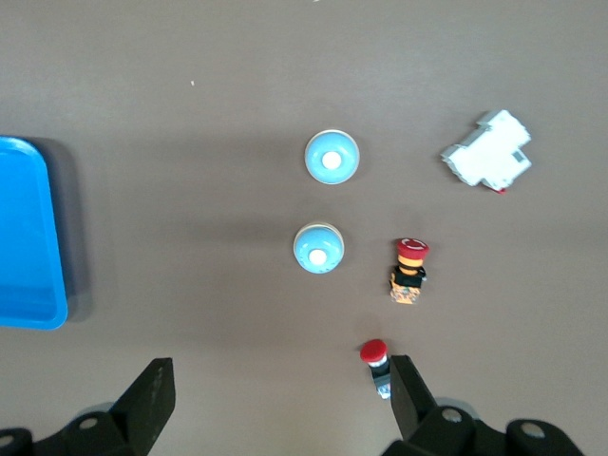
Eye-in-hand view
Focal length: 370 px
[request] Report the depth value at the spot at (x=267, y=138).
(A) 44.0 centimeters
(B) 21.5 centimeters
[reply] (A) 44.0 centimeters
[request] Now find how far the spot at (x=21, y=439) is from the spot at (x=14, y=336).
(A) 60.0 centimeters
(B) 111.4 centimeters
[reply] (A) 60.0 centimeters
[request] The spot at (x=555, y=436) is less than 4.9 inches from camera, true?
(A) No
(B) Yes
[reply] (B) Yes
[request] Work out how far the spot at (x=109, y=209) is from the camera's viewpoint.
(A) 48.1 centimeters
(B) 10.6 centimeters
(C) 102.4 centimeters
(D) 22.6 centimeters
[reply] (A) 48.1 centimeters
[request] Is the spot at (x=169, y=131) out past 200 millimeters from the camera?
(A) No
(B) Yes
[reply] (B) Yes
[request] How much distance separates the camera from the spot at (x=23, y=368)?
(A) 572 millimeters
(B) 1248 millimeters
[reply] (A) 572 millimeters
